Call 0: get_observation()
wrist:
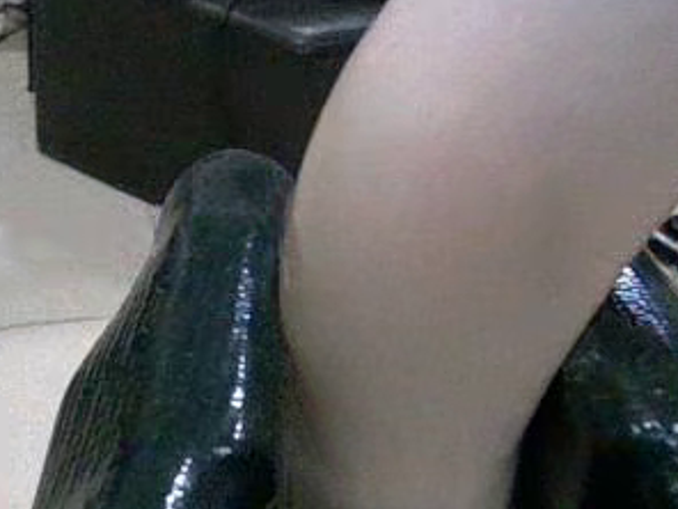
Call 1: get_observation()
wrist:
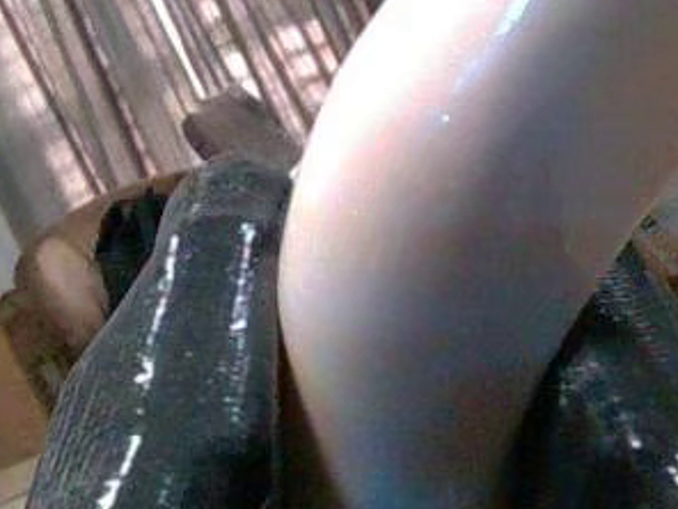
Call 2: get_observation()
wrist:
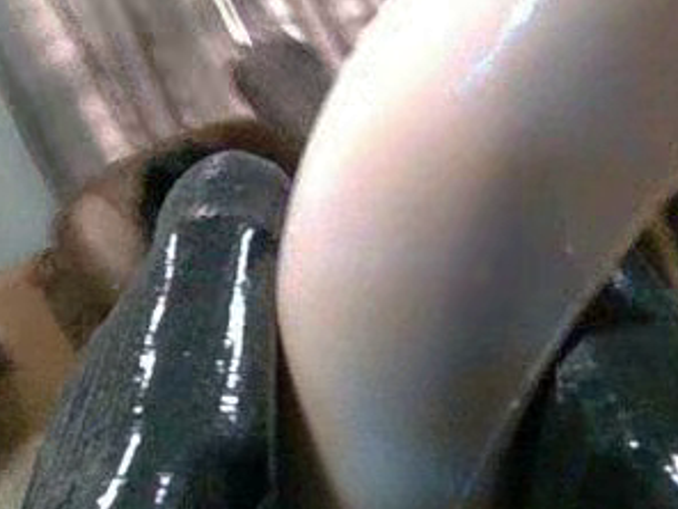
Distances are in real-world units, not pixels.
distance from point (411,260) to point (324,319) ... 0.008 meters
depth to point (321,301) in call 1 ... 0.067 meters
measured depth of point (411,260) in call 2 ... 0.061 meters
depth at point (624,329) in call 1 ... 0.068 meters
